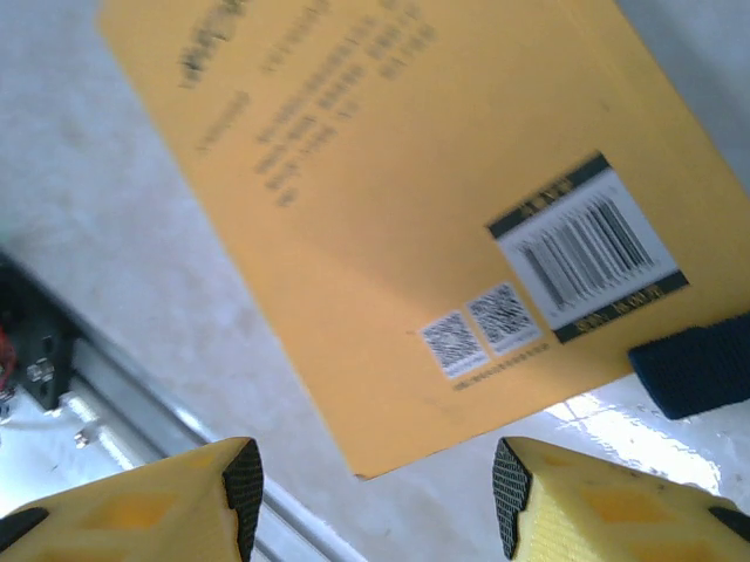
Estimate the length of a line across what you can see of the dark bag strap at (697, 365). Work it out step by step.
True size ≈ 2.0 cm
Opposite edges: (687, 329), (710, 410)
Apparent size = √((710 − 687)² + (410 − 329)²) = 84 px
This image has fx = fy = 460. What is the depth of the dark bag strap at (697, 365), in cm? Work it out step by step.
Distance from the camera = focal length × true size ÷ apparent size = 460 × 2.0 ÷ 84 = 11.0 cm
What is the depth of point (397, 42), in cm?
12.9
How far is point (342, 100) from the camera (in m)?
0.141
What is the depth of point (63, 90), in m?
0.235
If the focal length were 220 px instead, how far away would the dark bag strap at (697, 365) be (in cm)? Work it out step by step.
Distance from the camera = focal length × true size ÷ apparent size = 220 × 2.0 ÷ 84 = 5.2 cm
